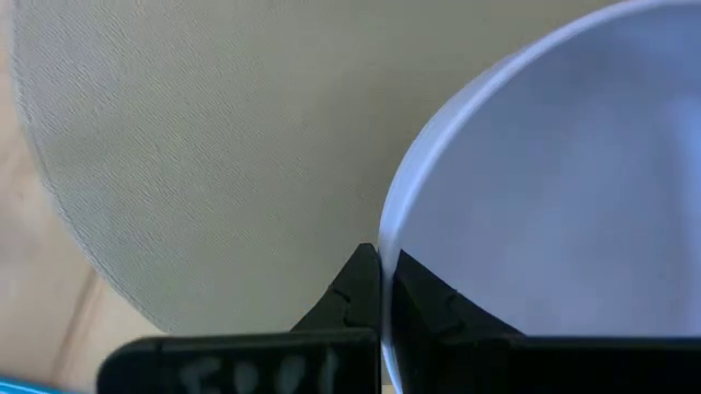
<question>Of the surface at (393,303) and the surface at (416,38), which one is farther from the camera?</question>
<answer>the surface at (416,38)</answer>
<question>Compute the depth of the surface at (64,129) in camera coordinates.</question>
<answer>171 millimeters</answer>
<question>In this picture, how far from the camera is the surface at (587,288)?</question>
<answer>148 millimeters</answer>
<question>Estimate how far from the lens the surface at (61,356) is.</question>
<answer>195 millimeters</answer>
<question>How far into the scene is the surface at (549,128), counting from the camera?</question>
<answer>129 millimeters</answer>
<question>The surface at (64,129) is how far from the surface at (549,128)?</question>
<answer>217 millimeters</answer>
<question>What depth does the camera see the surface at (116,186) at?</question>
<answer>182 millimeters</answer>
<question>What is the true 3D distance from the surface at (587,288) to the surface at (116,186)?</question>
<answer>228 millimeters</answer>
